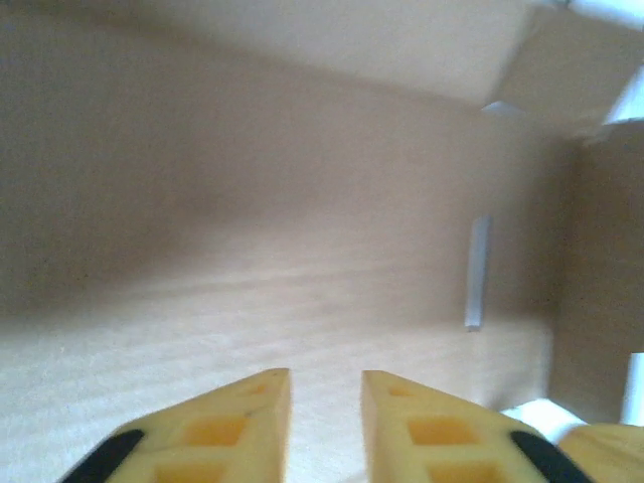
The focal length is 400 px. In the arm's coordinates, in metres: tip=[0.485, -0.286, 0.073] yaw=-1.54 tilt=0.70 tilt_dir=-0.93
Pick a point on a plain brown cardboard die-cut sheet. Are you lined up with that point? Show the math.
Plain brown cardboard die-cut sheet: pixel (302, 252)
Where the gripper would land if lowered vertically: (241, 333)
Error right in the image: about 0.023 m
Error up in the image: about 0.026 m
Image right, in the arm's axes = (cos(yaw), sin(yaw)) = (cos(-1.54), sin(-1.54)) = (0.031, -1.000)
Image up, in the arm's axes = (-sin(yaw), cos(yaw)) = (1.000, 0.031)
Move = error right * image right + error up * image up = 0.023 * (0.031, -1.000) + 0.026 * (1.000, 0.031) = (0.027, -0.022) m
New position = tip + move = (0.485, -0.286) + (0.027, -0.022) = (0.512, -0.308) m
Distance to move = sqrt(0.027^2 + (-0.022)^2) = 0.035 m
Lined up (within 0.02 m)? 0.035 >= 0.02, so no
